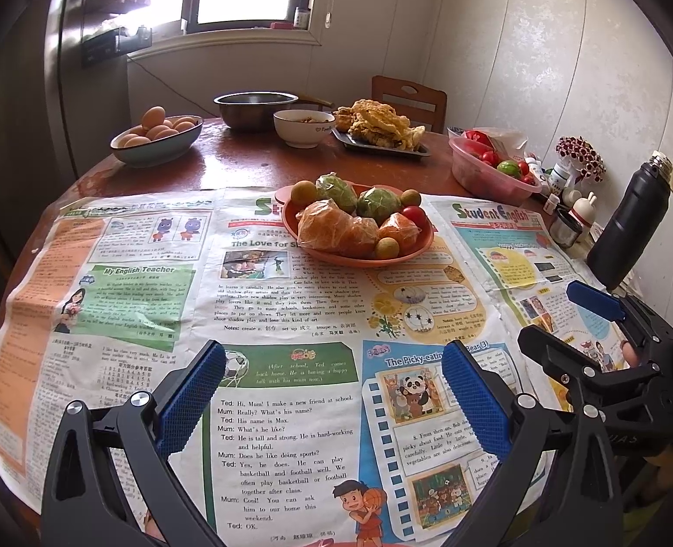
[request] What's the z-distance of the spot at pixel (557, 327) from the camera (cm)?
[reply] 23.6 cm
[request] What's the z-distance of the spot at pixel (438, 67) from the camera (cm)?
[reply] 104.3 cm
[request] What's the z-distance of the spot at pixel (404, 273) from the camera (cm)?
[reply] 25.6 cm
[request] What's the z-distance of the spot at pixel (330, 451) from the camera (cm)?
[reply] 13.6 cm
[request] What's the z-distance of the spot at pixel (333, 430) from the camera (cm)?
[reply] 14.6 cm
